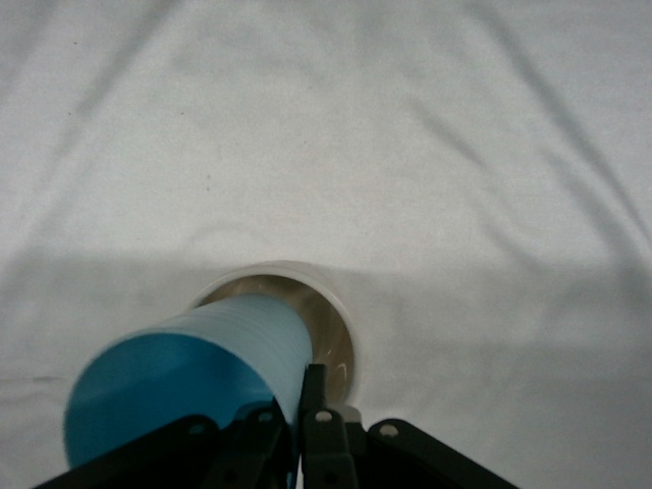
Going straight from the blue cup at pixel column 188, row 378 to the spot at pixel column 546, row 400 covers 9.5 inches.
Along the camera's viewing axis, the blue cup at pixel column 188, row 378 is 7.1 inches out.
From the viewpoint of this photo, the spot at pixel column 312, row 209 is 10.7 inches away.
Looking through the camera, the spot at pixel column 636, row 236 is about 10.6 inches away.
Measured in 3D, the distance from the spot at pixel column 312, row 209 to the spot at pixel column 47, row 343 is 8.2 inches.
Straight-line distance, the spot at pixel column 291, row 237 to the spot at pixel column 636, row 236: 9.3 inches.
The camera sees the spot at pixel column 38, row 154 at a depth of 10.6 inches.
